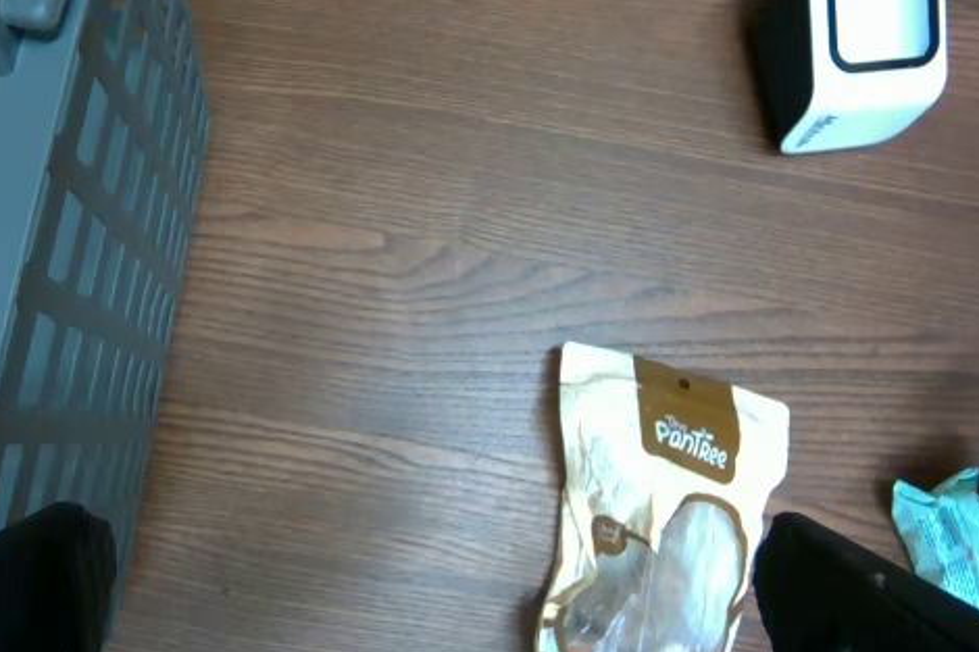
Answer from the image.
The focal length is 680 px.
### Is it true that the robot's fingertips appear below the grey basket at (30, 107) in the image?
yes

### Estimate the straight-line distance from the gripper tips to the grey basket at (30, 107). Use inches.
5.5 inches

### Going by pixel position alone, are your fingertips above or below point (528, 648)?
above

